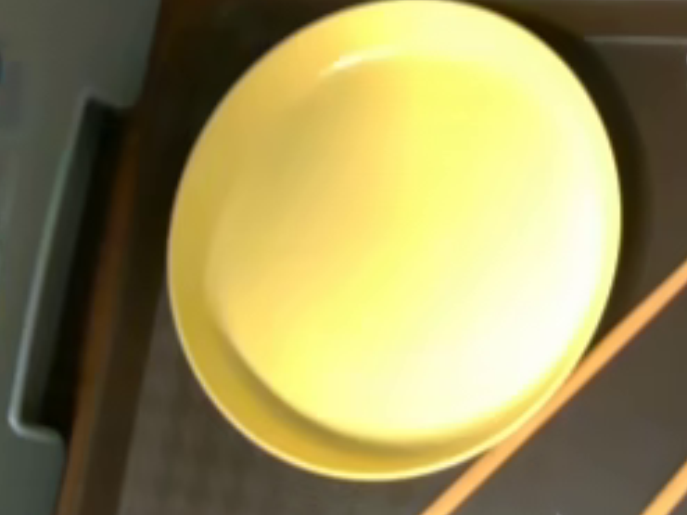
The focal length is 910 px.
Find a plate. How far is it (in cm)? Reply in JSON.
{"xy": [390, 249], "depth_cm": 35.8}
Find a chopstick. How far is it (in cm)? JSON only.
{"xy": [490, 463], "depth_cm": 33.7}
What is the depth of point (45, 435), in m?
0.391
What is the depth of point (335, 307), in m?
0.364
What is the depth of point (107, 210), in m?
0.408
